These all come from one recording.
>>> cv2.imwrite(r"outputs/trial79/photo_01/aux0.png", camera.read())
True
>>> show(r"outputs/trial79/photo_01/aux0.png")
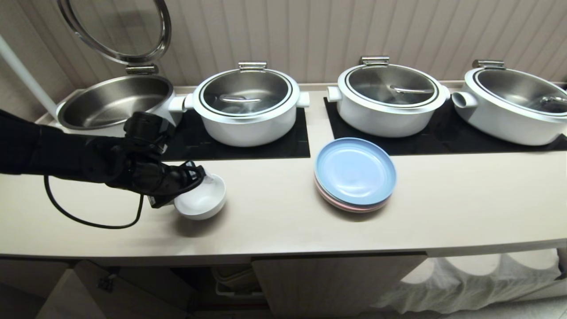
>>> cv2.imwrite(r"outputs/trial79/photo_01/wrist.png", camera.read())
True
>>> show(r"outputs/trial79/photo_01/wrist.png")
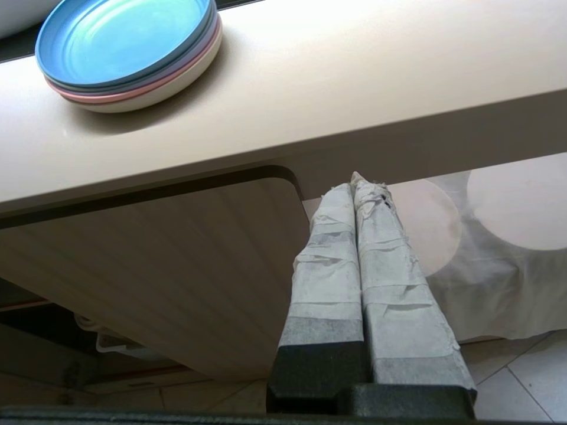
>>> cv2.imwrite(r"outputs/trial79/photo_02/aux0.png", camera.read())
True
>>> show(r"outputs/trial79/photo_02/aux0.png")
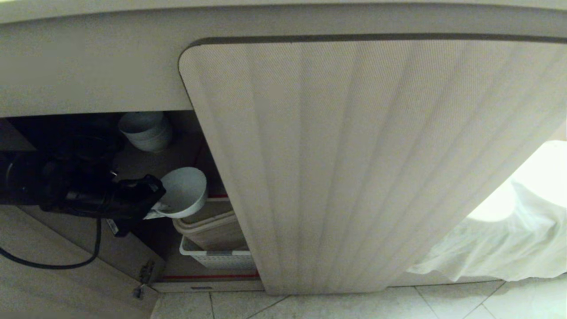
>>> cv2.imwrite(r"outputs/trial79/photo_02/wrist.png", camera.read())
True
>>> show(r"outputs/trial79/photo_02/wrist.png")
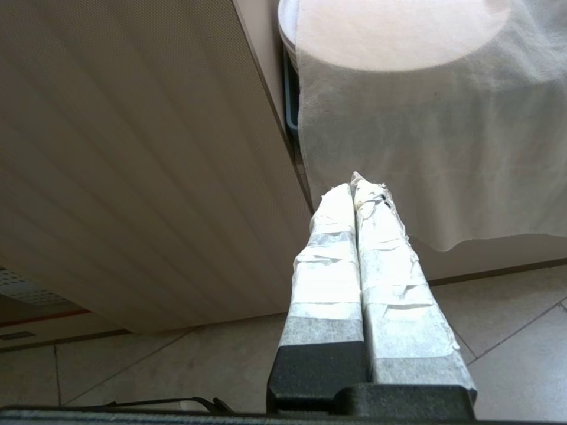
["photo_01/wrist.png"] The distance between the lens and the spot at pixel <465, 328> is 77.4 centimetres.
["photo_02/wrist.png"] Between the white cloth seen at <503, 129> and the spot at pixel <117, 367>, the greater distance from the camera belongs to the spot at pixel <117, 367>.
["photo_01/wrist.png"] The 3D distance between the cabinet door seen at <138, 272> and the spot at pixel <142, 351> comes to 58.9 centimetres.
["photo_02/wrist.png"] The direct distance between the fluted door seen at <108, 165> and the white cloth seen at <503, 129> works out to 38.0 centimetres.
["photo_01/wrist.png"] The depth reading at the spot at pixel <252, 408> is 105.3 centimetres.
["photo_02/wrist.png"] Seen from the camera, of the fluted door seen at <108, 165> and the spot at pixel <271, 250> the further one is the spot at pixel <271, 250>.
